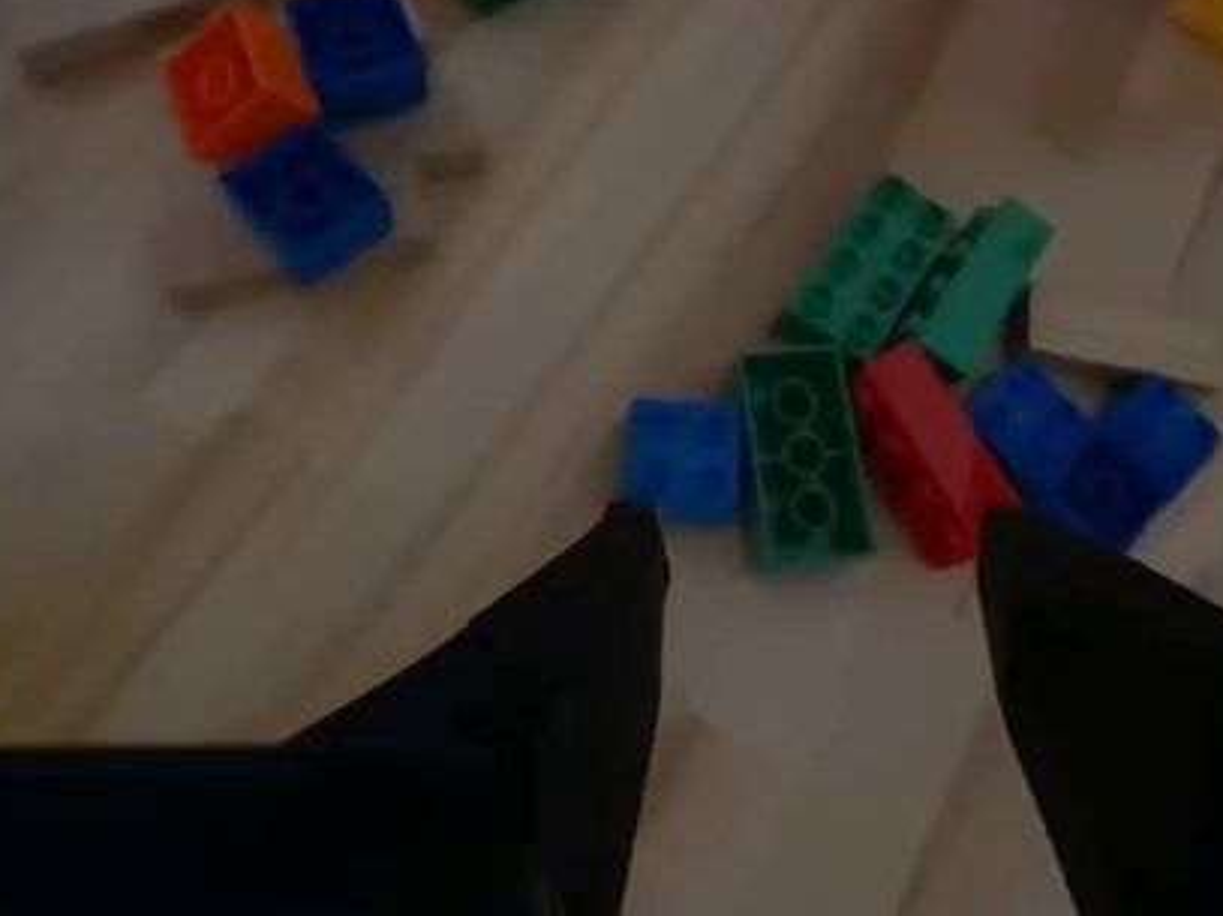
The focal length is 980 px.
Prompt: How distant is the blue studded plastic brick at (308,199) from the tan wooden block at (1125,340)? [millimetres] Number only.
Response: 256

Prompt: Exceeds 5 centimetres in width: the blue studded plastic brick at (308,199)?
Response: no

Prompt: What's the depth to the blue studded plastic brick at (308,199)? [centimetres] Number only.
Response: 26.2

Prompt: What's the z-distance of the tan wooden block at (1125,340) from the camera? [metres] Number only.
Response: 0.325

